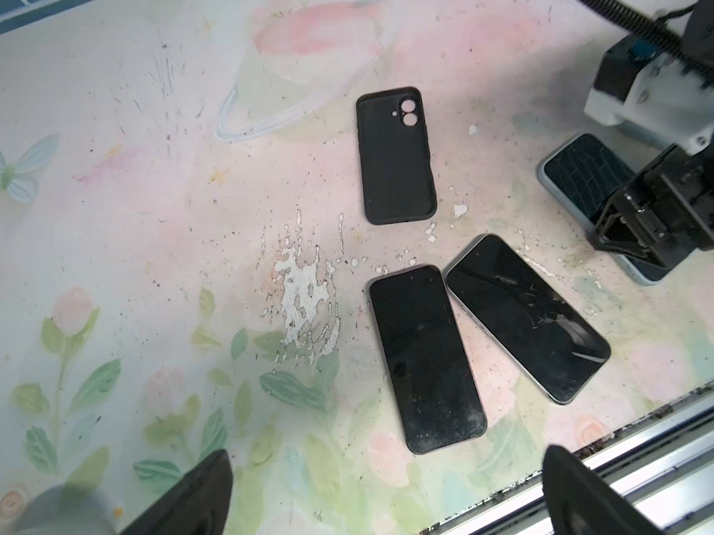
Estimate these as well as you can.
**Question:** will need to grip the phone case at column 399, row 184, how wide is it
Use mm. No need to be exact. Write numbers in words.
**Answer:** Seventy-six millimetres.

**Question:** The black phone at column 581, row 174 is how far from the camera? Use mm. No need to be exact. Write numbers in words.
**Answer:** Three hundred twenty-two millimetres.

